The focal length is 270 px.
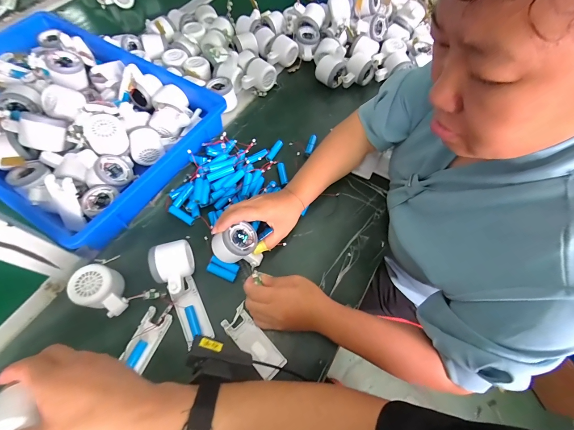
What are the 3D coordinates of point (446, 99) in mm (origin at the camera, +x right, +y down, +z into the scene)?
(136, -98, 231)

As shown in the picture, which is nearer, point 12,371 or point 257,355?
point 12,371

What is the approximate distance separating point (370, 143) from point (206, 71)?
409mm

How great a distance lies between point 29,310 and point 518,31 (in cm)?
64.3

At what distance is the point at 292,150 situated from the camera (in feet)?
1.84

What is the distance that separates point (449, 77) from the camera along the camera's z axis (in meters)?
0.22

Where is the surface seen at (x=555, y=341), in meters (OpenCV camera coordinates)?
(0.267, 0.126, 0.270)

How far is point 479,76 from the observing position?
190 mm

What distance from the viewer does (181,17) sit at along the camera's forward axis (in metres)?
0.71

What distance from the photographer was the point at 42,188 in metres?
0.41

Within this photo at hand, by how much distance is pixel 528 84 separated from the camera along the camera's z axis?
0.17m

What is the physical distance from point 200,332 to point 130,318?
0.11 metres

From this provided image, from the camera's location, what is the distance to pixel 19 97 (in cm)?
49.6

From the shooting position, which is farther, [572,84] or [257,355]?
[257,355]

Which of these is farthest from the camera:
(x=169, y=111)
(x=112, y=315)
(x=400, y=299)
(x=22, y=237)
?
(x=400, y=299)

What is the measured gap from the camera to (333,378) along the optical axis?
106.4 centimetres

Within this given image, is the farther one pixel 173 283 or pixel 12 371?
pixel 173 283

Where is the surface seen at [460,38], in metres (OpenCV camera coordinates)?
(0.117, -0.119, 0.182)

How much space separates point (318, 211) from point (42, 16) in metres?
0.81

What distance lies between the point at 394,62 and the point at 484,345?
61.5 cm

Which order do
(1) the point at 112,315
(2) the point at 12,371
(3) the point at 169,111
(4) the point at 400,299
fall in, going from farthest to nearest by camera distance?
(4) the point at 400,299, (3) the point at 169,111, (1) the point at 112,315, (2) the point at 12,371

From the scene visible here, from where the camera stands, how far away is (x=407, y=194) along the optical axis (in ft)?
1.41

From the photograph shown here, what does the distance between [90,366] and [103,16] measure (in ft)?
3.45
